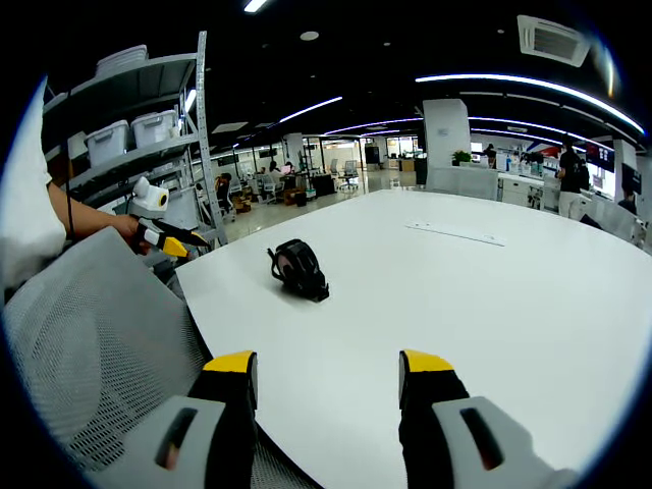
distance camera to the tape measure at (300, 269) (mm) = 334
nearer the camera, the spot at pixel (295, 157) or the spot at pixel (398, 349) = spot at pixel (398, 349)
sensor-to-spot at pixel (188, 322) distance (mm) = 334
camera range to the spot at pixel (246, 393) (mm) = 67
viewer distance to the spot at pixel (497, 363) (mm) = 168
camera depth of the spot at pixel (202, 165) (mm) = 908
the spot at pixel (290, 334) z-depth (mm) = 277
real distance the tape measure at (300, 269) to the spot at pixel (188, 322) (mm) = 247
